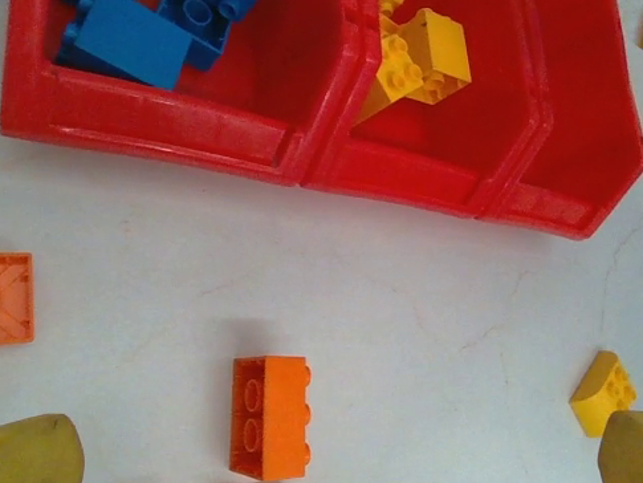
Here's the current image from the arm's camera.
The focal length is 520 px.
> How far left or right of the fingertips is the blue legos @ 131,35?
Left by 8.1 cm
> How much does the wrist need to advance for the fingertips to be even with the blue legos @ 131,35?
~14.9 cm
